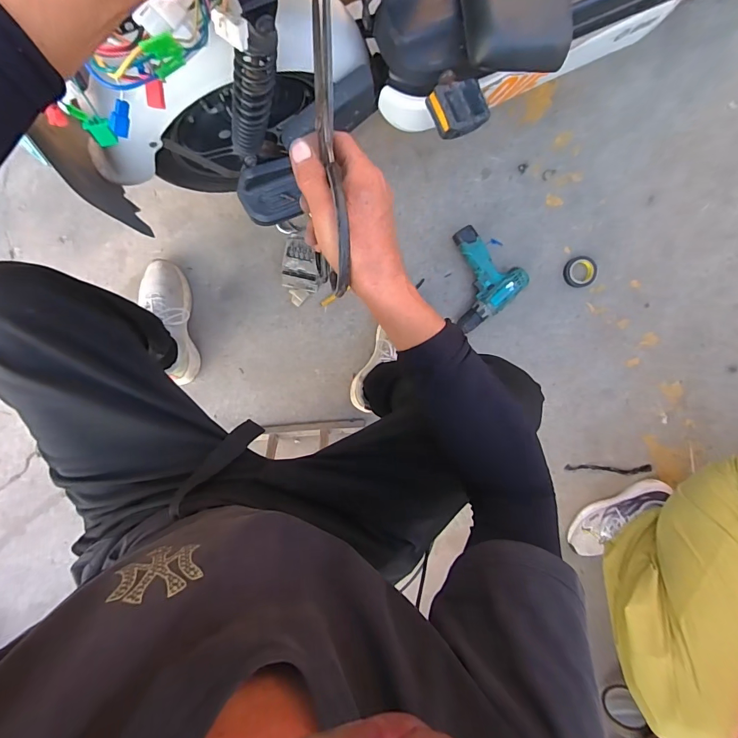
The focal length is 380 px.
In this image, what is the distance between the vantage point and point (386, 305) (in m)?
0.298

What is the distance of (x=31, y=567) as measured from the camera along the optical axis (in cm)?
94.3

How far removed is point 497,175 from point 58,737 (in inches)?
38.82

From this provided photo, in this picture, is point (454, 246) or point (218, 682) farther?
point (454, 246)

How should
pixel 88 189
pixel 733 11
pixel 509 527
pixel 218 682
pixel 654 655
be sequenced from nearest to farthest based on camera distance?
pixel 218 682 < pixel 509 527 < pixel 88 189 < pixel 654 655 < pixel 733 11

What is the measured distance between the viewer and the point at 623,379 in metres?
0.907

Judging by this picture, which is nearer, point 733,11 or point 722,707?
point 722,707

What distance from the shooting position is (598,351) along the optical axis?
0.893 m

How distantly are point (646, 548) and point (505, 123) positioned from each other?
2.997ft

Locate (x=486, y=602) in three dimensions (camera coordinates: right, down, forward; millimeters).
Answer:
(85, 169, 276)

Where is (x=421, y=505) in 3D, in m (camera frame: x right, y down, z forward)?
(0.068, 0.177, 0.493)

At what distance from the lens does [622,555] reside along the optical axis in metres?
0.786

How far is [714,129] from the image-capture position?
0.795m

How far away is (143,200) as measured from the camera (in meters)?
0.863

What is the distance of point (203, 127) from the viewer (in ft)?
1.849

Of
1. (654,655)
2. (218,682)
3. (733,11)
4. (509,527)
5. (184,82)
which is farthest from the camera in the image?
(733,11)

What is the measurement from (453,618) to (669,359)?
90.4 centimetres

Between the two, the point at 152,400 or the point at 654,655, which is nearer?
the point at 152,400

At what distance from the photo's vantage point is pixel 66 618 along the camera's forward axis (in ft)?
0.699

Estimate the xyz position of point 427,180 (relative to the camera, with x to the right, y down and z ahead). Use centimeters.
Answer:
(13.0, -42.0, 85.0)

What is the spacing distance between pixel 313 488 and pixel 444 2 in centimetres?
64.3

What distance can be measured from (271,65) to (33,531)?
1.152 metres

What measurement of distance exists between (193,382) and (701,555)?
3.451ft
